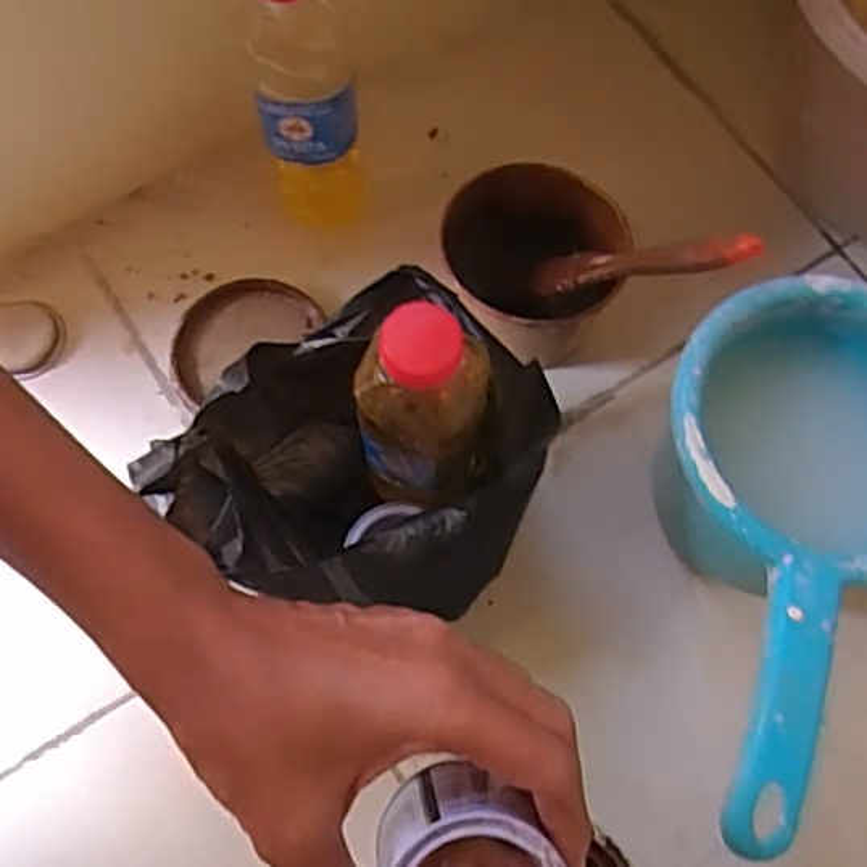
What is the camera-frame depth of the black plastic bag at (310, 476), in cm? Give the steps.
Edges: (479, 322), (233, 584)
Actual size parallel to the image plane ~ 17.8 cm
Size in pixels = sqrt((479 - 233)**2 + (584 - 322)**2) = 359 px
Focal length ~ 900 px
Depth = focal length * actual size / size in pixels = 900 * 17.8 / 359 = 44.6 cm
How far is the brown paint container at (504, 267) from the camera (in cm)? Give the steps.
Edges: (454, 194), (605, 306)
Actual size parallel to the image plane ~ 10.8 cm
Size in pixels = sqrt((605 - 454)**2 + (306 - 194)**2) = 188 px
Depth = focal length * actual size / size in pixels = 900 * 10.8 / 188 = 51.7 cm
